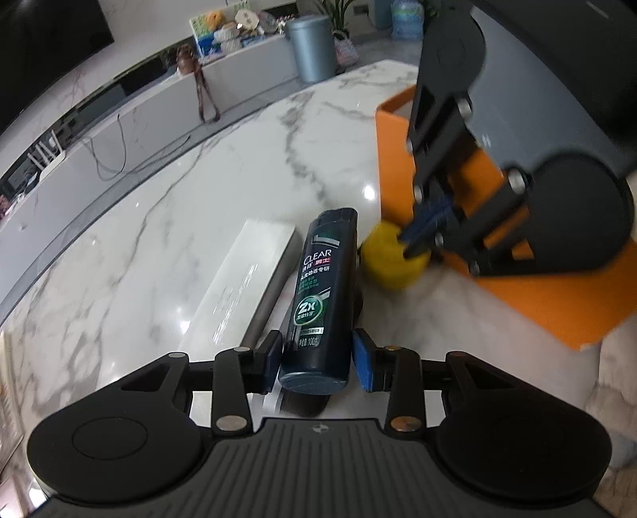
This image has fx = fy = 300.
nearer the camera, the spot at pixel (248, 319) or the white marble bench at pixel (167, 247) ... The spot at pixel (248, 319).
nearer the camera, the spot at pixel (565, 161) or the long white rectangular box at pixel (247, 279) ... The spot at pixel (565, 161).
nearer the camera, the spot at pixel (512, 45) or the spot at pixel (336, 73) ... The spot at pixel (512, 45).
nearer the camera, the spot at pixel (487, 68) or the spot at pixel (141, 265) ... The spot at pixel (487, 68).
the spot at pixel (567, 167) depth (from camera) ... 7.1 centimetres.
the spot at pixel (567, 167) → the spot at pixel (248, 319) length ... 19.8 centimetres.
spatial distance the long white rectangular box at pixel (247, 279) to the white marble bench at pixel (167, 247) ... 14.4 centimetres.
